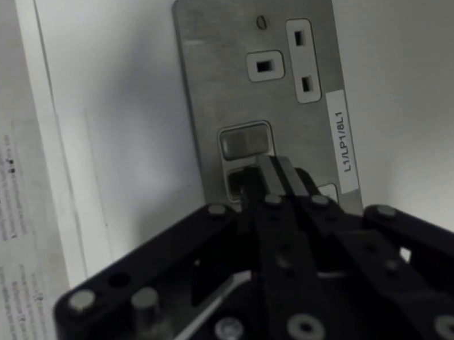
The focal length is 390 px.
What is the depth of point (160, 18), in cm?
16.0
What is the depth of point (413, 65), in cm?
21.9
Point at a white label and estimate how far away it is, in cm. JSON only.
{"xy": [335, 97], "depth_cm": 19.6}
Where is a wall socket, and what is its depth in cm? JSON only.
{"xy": [256, 40], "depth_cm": 17.8}
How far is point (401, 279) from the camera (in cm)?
8.4
